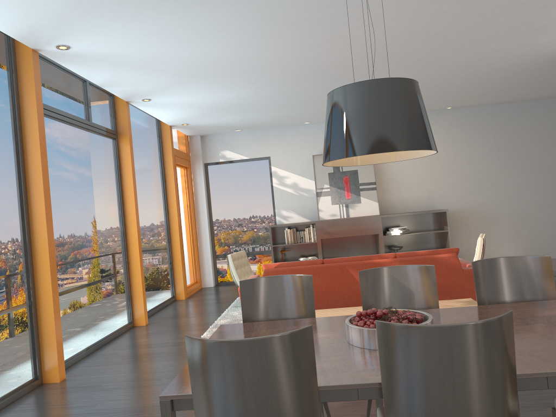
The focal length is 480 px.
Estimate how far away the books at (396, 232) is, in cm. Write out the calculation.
Edge pixels: (386, 233), (409, 231)
Real span ≈ 44.8 cm
Span in the image = √((409 - 386)² + (233 - 231)²) = 23 px
Depth = focal length × real span / span in the image = 480 × 44.8 / 23 = 935.0 cm
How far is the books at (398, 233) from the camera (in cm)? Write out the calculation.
Edge pixels: (385, 233), (409, 233)
Real span ≈ 45.4 cm
Span in the image = 409 - 385 = 24 px
Depth = focal length × real span / span in the image = 480 × 45.4 / 24 = 908.0 cm
